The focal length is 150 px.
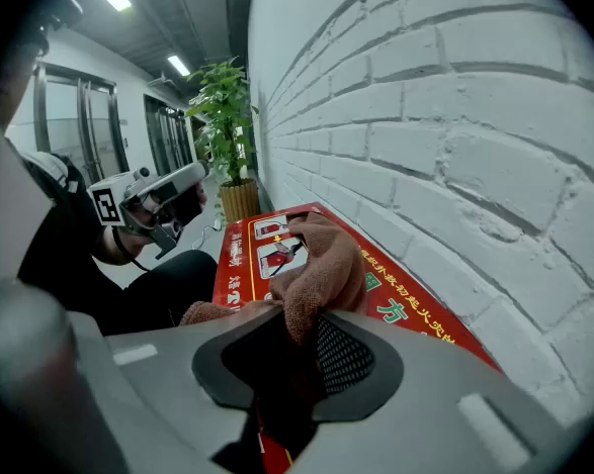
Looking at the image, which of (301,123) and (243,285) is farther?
(301,123)

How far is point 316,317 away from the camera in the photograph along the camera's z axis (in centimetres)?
9.6

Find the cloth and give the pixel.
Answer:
[319, 271]

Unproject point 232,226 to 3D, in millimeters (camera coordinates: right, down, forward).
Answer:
(-117, -18, 265)

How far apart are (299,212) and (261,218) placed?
0.069 metres

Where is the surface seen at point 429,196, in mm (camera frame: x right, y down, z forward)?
(152, -48, 138)

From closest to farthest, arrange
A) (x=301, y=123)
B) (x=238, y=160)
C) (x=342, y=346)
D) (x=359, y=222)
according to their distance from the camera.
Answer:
(x=342, y=346) → (x=359, y=222) → (x=301, y=123) → (x=238, y=160)

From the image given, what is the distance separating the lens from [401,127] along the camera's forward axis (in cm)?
14.5

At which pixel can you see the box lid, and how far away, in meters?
(410, 311), 0.098 meters

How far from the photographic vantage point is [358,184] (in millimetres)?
259

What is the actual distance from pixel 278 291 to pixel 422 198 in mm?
191

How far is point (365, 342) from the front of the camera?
59 mm

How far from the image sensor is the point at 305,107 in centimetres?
37.5

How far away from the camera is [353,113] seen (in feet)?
0.705

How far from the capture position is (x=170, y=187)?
157 millimetres

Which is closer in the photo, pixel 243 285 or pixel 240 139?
pixel 243 285

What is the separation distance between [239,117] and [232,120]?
6.2 centimetres

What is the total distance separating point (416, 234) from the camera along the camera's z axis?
0.548 feet

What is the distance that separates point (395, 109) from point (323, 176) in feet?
0.810
